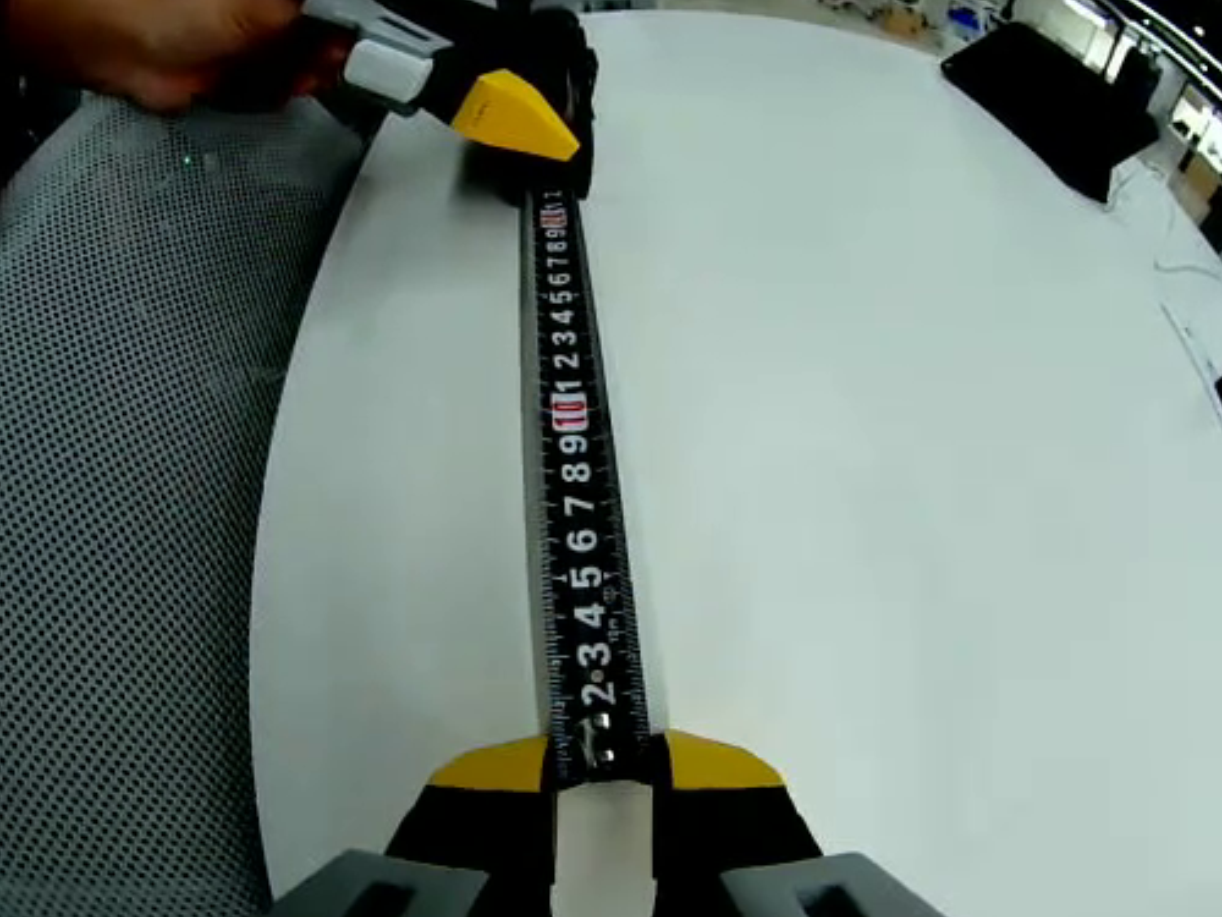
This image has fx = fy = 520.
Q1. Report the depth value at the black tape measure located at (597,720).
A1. about 110 millimeters

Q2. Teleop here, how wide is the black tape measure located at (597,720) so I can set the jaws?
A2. about 24 millimeters

